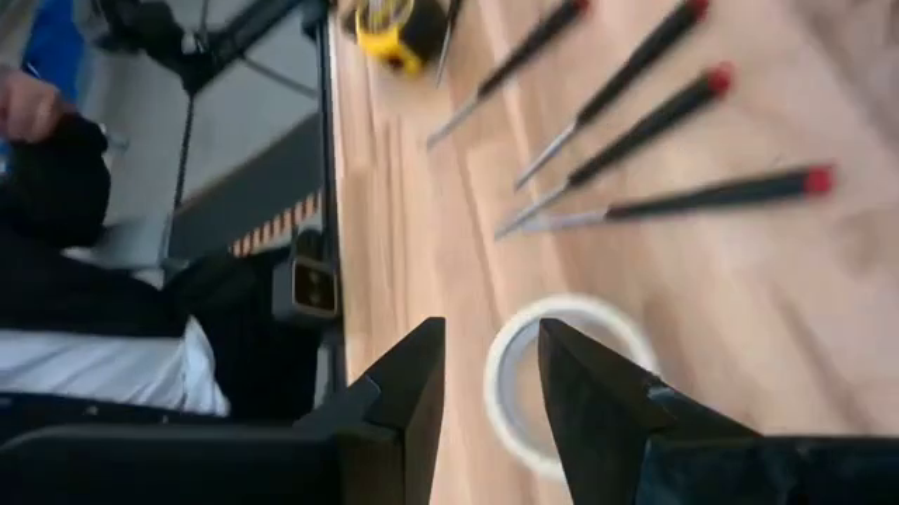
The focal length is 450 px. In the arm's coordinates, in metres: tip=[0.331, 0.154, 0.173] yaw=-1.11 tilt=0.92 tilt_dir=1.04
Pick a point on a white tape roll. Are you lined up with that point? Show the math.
White tape roll: pixel (500, 382)
Spot straight below the gripper: (664, 385)
Error right in the picture ~ -0.090 m
Error up in the picture ~ 0.005 m
Picture right, in the arm's axes = (cos(yaw), sin(yaw)) = (cos(-1.11), sin(-1.11)) = (0.445, -0.896)
Picture up, in the arm's axes = (-sin(yaw), cos(yaw)) = (0.896, 0.445)
Move = error right * picture right + error up * picture up = -0.090 * (0.445, -0.896) + 0.005 * (0.896, 0.445) = (-0.036, 0.083) m
Target = tip + move = (0.331, 0.154) + (-0.036, 0.083) = (0.295, 0.237) m
Length of the move = sqrt((-0.036)**2 + 0.083**2) = 0.090 m
Lined up (within 0.02 m)? 0.090 >= 0.02, so no
